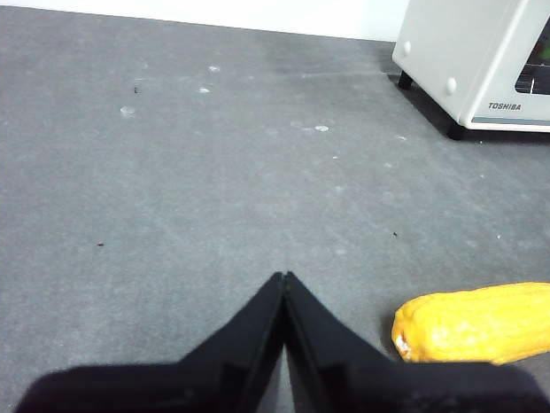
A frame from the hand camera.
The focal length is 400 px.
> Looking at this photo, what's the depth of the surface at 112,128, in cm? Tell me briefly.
In this image, the depth of the surface at 112,128 is roughly 38.5 centimetres.
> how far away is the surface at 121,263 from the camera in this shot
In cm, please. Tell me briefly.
Measured from the camera, the surface at 121,263 is 26.1 centimetres away.
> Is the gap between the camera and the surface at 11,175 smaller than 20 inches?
Yes.
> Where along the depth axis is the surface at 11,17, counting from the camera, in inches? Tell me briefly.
The surface at 11,17 sits 22.7 inches from the camera.
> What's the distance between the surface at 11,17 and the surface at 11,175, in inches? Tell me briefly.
As the crow flies, the surface at 11,17 to the surface at 11,175 is 15.7 inches.
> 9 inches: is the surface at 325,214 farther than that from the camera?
Yes.
